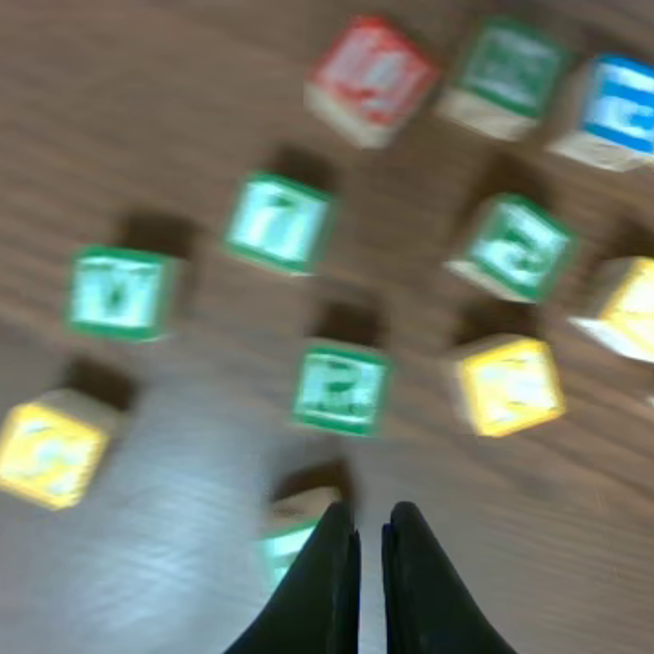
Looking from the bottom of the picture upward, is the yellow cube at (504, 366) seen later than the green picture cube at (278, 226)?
no

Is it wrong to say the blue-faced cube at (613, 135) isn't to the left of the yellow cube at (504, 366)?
no

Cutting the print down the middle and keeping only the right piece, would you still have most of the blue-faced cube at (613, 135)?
yes

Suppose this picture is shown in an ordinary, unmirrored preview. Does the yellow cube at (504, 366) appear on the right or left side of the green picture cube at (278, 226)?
right

